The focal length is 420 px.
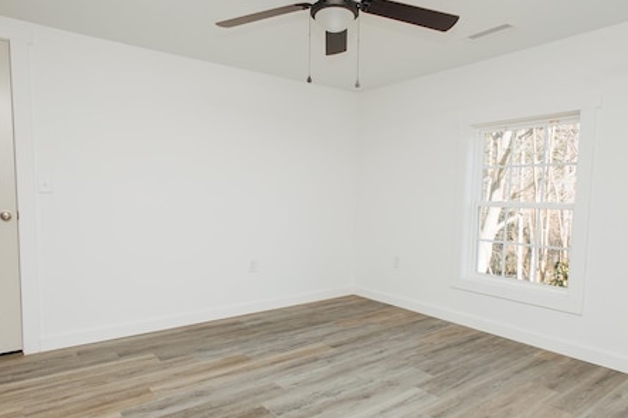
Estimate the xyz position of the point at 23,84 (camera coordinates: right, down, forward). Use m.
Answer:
(-2.09, -0.89, 3.10)

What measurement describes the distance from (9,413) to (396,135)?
3.92 metres

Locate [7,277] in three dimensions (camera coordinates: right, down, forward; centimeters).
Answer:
(-222, 50, 307)

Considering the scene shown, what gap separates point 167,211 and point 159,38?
4.61ft

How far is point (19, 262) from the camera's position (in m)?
3.10

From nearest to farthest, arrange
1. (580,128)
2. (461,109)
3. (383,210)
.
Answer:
(580,128)
(461,109)
(383,210)

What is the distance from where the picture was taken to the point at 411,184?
4387 mm

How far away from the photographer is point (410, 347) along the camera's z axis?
3270mm

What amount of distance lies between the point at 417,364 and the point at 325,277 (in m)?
2.02

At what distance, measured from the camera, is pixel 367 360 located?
9.88 ft

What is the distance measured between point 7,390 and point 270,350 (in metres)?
1.66

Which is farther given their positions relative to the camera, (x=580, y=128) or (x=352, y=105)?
(x=352, y=105)

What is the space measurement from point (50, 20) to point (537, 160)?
392 centimetres

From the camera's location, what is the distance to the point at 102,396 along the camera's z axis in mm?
2471

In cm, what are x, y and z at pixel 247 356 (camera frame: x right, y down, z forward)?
(-49, 110, 308)

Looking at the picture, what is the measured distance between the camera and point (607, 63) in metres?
2.94

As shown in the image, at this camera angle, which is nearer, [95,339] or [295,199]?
[95,339]

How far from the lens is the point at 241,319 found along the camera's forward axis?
157 inches

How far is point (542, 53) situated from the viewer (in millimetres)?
3315

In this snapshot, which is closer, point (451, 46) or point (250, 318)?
point (451, 46)

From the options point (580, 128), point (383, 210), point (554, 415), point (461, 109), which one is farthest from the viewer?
point (383, 210)

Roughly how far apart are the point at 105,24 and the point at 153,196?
4.39 ft

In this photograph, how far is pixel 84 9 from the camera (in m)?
2.84
